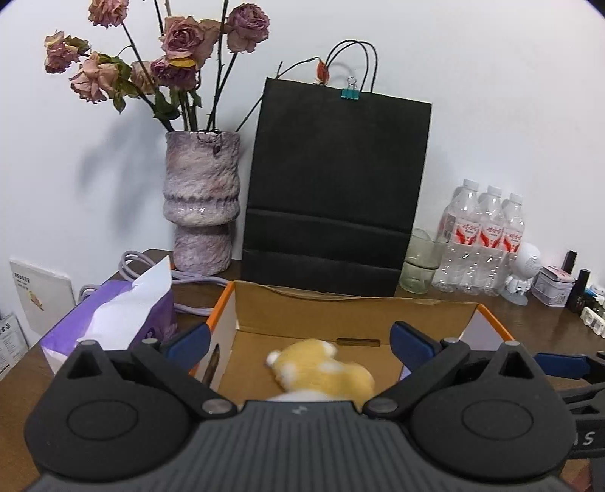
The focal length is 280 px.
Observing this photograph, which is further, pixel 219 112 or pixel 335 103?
pixel 219 112

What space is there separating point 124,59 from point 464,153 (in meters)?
0.74

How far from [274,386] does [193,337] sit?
0.18 metres

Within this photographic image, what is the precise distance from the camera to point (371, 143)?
37.9 cm

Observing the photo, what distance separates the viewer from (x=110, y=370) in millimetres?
65

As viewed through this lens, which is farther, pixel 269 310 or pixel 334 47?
pixel 334 47

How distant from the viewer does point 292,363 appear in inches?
9.70

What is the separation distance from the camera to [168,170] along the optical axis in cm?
39.7

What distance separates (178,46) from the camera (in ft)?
0.80

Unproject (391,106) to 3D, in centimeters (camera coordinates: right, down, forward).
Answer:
(13.0, -21.6, 35.8)

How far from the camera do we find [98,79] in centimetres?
23.9

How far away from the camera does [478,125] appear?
1.453 ft

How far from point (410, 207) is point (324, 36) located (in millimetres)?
351

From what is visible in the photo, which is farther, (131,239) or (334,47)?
(131,239)

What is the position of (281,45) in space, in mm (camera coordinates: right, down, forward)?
(-37, -383, 415)

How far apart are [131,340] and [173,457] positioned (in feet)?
0.58

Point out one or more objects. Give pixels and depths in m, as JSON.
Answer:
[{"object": "purple tissue box", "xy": [117, 322], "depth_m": 0.200}]

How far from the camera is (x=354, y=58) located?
0.42 metres
